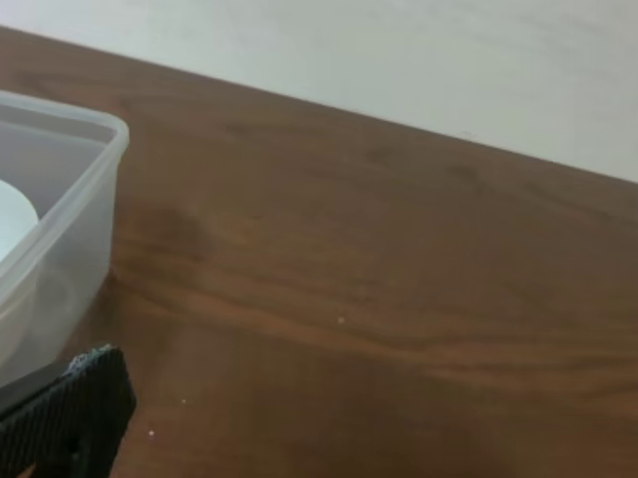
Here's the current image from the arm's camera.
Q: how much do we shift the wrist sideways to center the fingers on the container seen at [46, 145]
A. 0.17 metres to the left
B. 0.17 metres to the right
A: A.
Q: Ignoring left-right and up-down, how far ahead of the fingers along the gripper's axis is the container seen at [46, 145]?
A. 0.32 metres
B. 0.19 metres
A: B.
